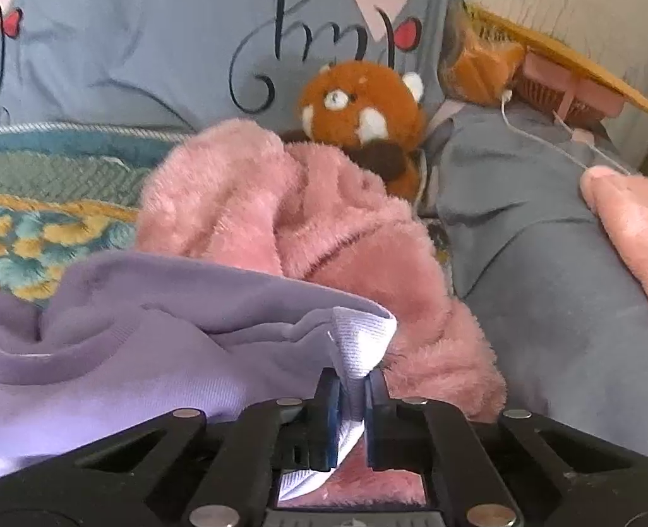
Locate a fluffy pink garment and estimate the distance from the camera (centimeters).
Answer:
[316,235], 35.3 centimeters

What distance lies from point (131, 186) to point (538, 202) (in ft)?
1.531

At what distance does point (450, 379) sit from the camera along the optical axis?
28.9 cm

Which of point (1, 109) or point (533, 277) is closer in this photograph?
point (533, 277)

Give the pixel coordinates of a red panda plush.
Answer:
[360, 109]

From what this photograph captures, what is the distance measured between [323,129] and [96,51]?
14.38 inches

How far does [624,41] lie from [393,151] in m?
0.678

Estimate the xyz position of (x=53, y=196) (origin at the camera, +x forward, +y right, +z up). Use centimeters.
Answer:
(49.9, -32.9, 8.1)

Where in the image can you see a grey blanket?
(531, 285)

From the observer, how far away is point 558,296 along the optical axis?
1.051ft

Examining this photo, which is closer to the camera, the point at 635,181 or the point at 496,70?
the point at 635,181

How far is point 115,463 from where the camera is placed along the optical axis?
7.3 centimetres

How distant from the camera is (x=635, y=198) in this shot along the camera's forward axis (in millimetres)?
366

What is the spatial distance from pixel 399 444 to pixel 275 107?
60.5 cm

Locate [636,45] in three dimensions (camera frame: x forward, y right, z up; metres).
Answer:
(0.745, 0.644, 0.462)

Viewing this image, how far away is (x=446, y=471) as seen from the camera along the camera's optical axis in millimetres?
66

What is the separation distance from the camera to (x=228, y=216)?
33.2cm

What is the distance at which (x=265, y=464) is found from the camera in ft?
0.232

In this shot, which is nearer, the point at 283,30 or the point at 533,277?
the point at 533,277

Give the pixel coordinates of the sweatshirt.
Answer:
(114, 342)

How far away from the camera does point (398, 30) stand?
0.592 meters
